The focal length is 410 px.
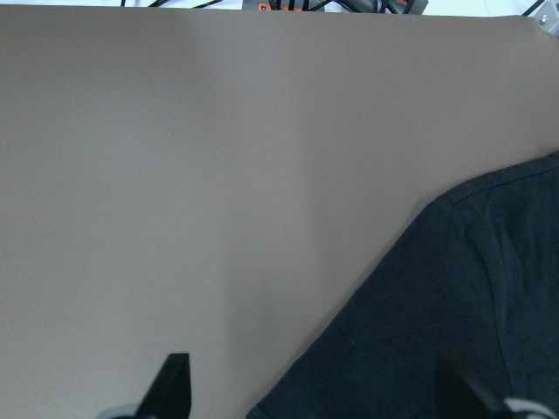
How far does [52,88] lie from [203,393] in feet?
0.89

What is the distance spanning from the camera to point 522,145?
0.39 meters

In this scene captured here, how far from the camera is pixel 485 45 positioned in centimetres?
42.4

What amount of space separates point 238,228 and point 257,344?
8.6cm

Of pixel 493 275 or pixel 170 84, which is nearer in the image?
pixel 493 275

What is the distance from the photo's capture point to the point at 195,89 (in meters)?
0.35

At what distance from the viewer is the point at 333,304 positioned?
0.30 meters

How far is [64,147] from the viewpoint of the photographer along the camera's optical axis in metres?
0.32

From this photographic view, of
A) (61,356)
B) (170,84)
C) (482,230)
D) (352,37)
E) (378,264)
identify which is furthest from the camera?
(352,37)

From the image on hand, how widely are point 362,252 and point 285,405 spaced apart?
126 mm

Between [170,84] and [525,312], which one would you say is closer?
[525,312]

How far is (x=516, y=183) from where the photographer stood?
35.2cm

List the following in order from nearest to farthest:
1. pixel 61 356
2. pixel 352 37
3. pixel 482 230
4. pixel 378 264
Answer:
1. pixel 61 356
2. pixel 378 264
3. pixel 482 230
4. pixel 352 37

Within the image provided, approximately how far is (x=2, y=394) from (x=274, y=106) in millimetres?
286

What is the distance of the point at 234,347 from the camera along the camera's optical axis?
0.27 meters

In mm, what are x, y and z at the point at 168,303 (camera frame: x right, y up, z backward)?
(-77, -63, -281)

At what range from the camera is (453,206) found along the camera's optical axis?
0.33 metres

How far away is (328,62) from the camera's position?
0.39 metres

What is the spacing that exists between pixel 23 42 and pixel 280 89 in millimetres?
226

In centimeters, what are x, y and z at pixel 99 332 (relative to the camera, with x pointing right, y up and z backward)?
(-11.9, -7.9, -26.7)

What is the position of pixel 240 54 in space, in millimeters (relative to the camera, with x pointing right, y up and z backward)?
(-36, 146, -376)

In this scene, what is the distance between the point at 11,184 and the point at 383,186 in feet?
0.95
